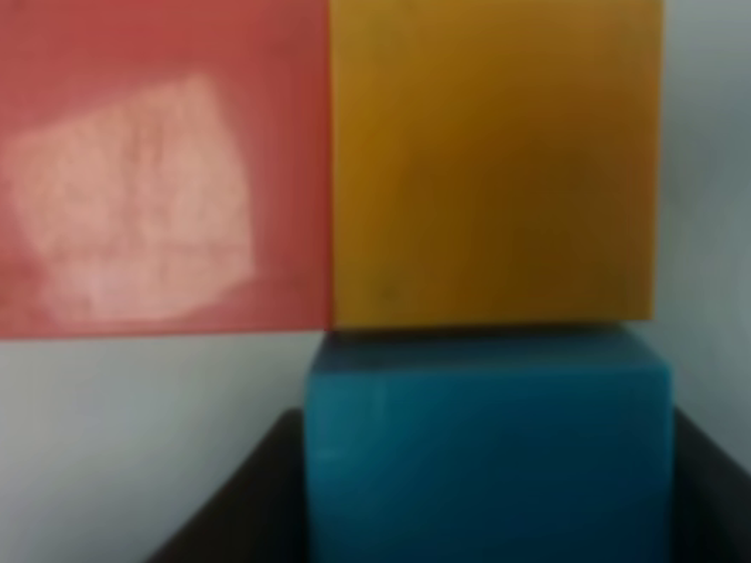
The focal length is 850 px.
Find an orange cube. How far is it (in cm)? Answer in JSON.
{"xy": [494, 153], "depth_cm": 9.8}
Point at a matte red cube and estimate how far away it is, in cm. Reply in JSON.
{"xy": [154, 159], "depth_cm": 9.7}
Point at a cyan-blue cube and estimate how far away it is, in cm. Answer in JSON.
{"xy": [487, 456], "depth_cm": 10.0}
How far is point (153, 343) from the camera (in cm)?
13.8
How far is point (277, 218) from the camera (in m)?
0.098
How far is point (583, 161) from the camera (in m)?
0.100
